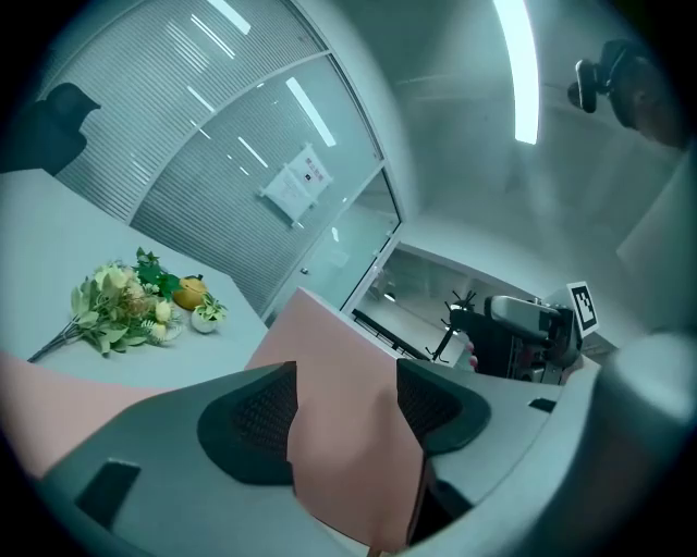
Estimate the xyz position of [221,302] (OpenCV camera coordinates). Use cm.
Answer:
(-43.0, 7.4, 48.8)

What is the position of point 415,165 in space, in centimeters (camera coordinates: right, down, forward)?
(90.3, -151.5, 180.1)

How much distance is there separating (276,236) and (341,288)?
1.176 m

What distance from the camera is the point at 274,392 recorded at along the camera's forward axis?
64 millimetres

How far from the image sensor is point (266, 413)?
0.056m

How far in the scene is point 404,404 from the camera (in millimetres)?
78

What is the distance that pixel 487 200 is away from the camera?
1751mm

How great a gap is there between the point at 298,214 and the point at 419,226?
5.928 ft

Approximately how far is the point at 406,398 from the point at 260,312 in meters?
1.413

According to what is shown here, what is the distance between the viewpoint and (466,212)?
196.4 cm

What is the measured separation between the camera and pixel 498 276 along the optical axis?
1.488m

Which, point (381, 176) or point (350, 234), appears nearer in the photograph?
point (381, 176)

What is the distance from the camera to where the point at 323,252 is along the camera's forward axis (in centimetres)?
232.5

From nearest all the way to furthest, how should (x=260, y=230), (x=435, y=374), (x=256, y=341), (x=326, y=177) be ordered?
(x=435, y=374) < (x=256, y=341) < (x=260, y=230) < (x=326, y=177)

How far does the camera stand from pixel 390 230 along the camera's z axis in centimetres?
217.5

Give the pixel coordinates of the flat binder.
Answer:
(44, 396)

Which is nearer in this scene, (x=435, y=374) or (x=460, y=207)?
(x=435, y=374)

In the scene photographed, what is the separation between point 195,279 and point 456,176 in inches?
110.81
